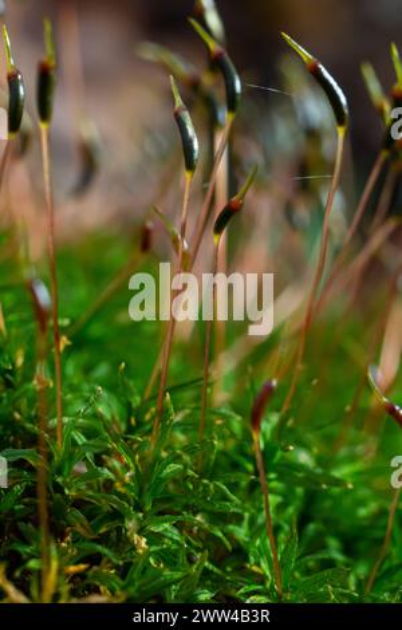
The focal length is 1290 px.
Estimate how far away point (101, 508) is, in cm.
5.8
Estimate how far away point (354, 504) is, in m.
0.070
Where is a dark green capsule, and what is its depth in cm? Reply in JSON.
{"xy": [185, 130], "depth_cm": 5.7}
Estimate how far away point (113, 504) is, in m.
0.057
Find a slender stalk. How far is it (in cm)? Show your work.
Pixel: (54, 278)
Opposite edges: (46, 125), (59, 447)
Size in the image = √((59 - 46)² + (447 - 125)²) = 322 px
Actual size ≈ 1.5 cm
Distance = focal length · actual size / size in the image = 1290 · 1.5 / 322 = 6.0 cm
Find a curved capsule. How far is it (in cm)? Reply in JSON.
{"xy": [46, 78], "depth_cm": 5.9}
